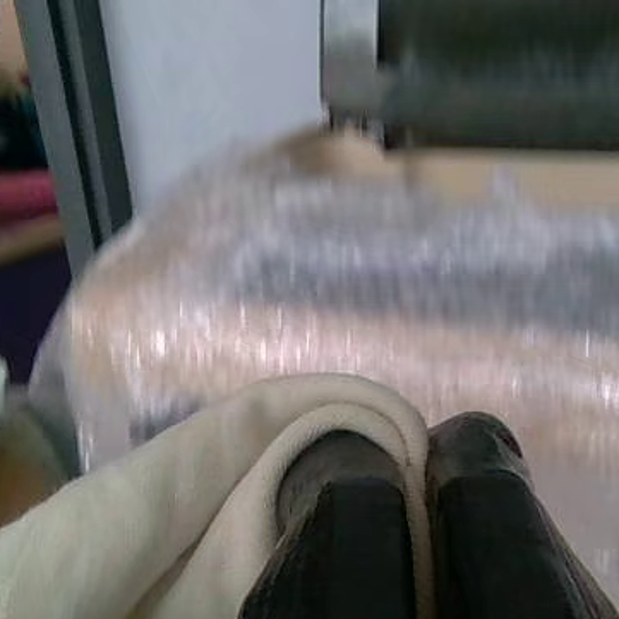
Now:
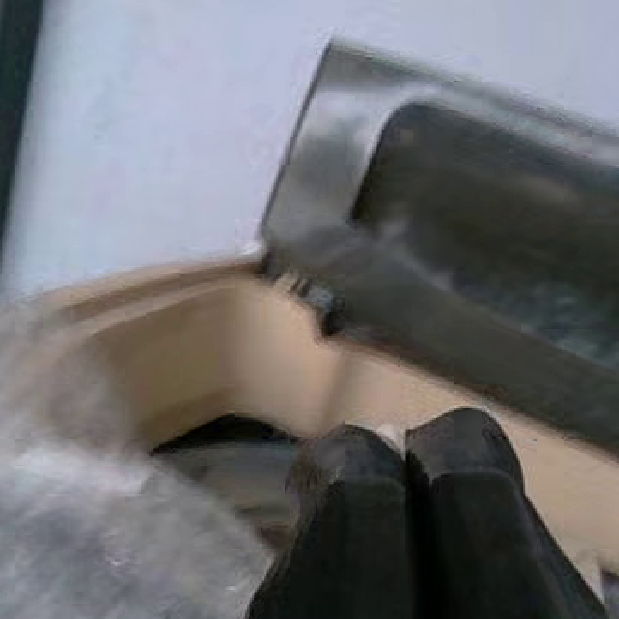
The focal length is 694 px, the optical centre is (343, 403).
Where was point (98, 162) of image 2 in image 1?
[183, 111]
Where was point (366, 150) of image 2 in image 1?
[372, 11]
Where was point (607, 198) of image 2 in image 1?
out of view
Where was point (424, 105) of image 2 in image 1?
out of view
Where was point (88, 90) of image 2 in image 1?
[158, 60]
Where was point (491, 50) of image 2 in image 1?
out of view
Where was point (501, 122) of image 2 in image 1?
out of view
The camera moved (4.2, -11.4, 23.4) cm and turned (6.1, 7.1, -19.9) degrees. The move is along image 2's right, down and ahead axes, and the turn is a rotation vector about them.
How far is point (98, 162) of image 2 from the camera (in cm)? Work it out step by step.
Same point in image 1: (183, 111)
Lens distortion: small
Corrected for the turn = (183, 111) rotated by (-6.1, -7.1, 19.9) degrees = (197, 136)
Shift in x = 197 - 98 = 99 px
Pixels from centre = 197 - 343 = -146 px
Depth = (focal length · move right - pixels from centre · move ahead) / shift = (694 · 4.2 - (-146) · 23.4) / 99 = (2914.8 - (-3416.4)) / 99 = 6331.2 / 99 = 64.0 cm
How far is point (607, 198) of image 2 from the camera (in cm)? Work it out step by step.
Same point in image 1: out of view, so can't triangulate
Estimated depth ≈ 42.7 cm
